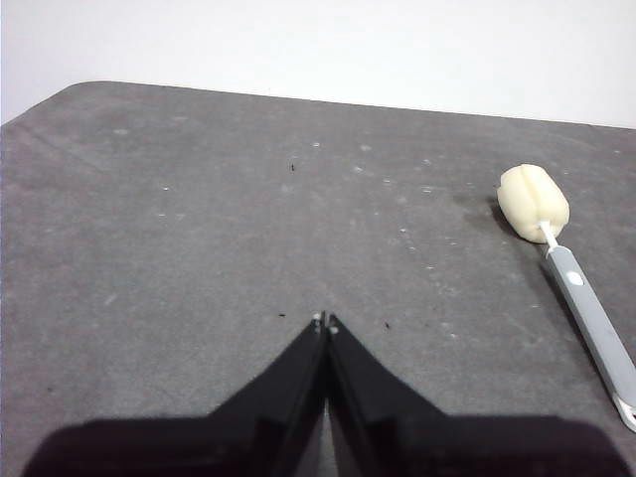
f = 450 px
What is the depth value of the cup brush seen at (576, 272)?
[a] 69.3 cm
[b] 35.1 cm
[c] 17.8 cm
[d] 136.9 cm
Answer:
[b]
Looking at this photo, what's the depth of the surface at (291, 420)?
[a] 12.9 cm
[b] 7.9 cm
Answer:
[b]
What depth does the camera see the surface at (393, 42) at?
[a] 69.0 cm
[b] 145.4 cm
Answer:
[a]
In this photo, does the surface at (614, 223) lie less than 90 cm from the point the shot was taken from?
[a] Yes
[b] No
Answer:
[a]
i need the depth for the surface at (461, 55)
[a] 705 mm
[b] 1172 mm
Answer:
[a]
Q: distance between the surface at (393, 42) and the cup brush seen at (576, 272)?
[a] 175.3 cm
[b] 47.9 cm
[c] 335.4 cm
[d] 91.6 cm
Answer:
[b]
